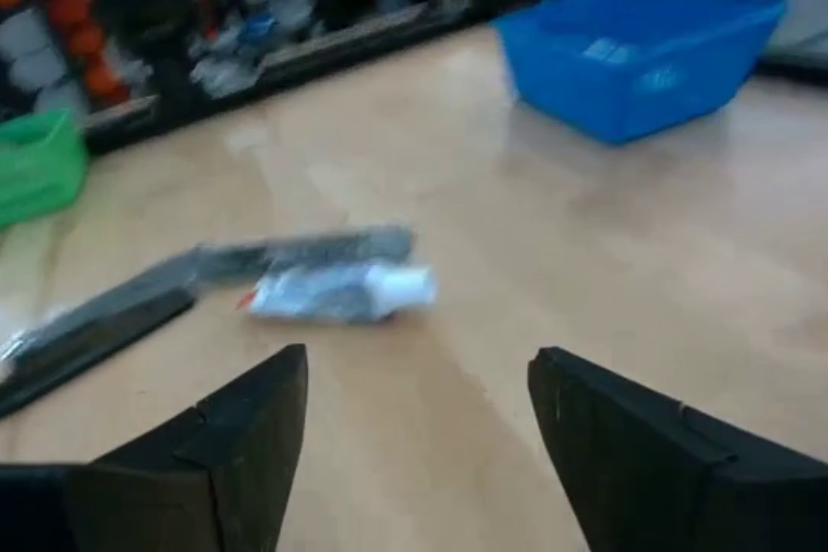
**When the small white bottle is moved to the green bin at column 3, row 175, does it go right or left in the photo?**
left

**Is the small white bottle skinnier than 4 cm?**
yes

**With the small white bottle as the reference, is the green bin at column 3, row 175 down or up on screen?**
up

